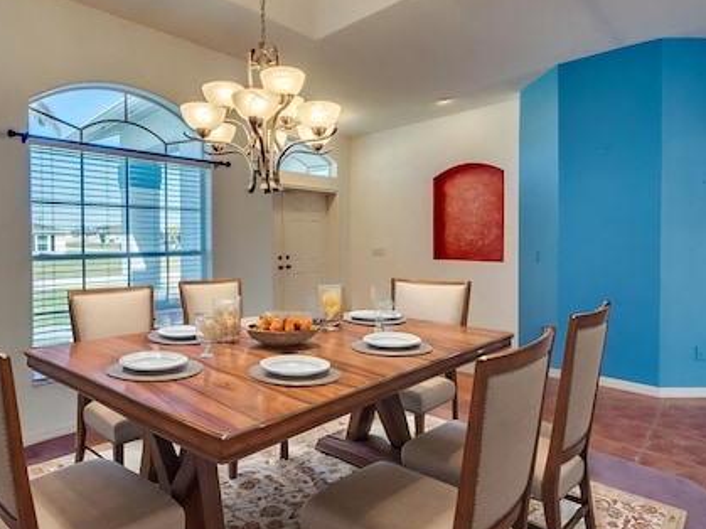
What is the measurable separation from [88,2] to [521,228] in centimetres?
420

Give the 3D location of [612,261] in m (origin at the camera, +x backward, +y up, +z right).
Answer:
(-4.27, 0.02, 2.17)

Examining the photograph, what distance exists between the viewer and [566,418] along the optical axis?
1607 millimetres

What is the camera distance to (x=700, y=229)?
4077 millimetres

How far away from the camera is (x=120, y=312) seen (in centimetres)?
249

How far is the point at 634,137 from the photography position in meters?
4.13

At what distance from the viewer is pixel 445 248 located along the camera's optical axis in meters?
5.86

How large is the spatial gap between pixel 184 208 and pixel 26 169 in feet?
4.05

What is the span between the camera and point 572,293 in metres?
4.45

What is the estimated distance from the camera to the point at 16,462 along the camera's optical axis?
3.62 ft

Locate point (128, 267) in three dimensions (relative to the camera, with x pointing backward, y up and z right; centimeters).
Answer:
(-352, -2, -172)

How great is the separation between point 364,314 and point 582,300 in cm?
258

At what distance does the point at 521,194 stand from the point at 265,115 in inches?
136

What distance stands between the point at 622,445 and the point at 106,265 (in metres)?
3.65

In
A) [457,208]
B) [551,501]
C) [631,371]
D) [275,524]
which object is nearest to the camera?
[551,501]

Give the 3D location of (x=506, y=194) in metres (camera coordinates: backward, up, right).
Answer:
(-5.30, 0.75, 1.62)

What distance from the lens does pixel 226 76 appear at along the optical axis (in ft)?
13.1

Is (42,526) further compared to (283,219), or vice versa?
(283,219)

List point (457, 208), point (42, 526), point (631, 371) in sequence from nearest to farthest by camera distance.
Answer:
point (42, 526) < point (631, 371) < point (457, 208)

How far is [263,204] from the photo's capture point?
4.32m

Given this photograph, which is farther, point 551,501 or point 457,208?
point 457,208

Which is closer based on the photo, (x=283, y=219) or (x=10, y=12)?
(x=10, y=12)

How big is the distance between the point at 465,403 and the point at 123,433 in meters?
2.69
